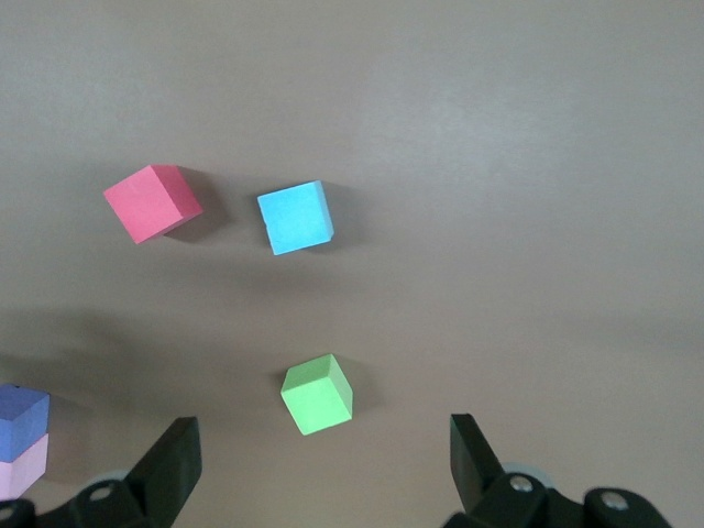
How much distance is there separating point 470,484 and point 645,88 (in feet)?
1.584

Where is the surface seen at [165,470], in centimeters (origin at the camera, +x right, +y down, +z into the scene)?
(-5.4, 5.8, 12.1)

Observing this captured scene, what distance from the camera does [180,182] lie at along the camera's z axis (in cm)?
46.0

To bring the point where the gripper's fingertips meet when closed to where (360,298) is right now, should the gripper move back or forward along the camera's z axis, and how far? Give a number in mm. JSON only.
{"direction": "forward", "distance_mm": 336}

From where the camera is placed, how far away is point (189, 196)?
0.463 metres

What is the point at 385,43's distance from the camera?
1.432ft

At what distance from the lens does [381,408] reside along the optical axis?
0.532 meters

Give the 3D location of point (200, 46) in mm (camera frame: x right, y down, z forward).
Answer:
(-161, -229, 442)

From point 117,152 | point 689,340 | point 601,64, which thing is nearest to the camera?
point 601,64

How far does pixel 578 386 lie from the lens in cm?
51.8

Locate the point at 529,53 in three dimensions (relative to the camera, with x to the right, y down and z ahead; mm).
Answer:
(180, -219, 435)

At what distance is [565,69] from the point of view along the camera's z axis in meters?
0.437

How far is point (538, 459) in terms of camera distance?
543 millimetres

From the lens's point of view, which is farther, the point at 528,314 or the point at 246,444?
the point at 246,444

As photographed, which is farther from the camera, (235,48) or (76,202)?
(76,202)

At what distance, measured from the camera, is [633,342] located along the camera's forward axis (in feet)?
1.650

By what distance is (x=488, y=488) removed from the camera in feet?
0.358

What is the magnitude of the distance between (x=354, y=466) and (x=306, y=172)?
37.9 centimetres

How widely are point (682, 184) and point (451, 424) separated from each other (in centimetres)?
47.0

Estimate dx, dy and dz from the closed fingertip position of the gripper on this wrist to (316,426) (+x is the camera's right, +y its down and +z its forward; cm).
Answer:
(-3.2, 11.9, 30.8)

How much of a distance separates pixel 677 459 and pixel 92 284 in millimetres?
757

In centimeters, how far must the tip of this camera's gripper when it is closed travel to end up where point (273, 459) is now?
44.5

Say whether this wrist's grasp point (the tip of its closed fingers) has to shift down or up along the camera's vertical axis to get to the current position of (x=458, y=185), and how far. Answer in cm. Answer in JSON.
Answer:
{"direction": "up", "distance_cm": 14.8}

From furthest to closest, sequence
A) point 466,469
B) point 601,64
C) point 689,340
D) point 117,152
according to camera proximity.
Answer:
point 689,340 > point 117,152 > point 601,64 > point 466,469

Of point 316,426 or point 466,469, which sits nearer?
point 466,469

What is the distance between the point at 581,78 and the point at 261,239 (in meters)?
0.383

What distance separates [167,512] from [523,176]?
449 mm
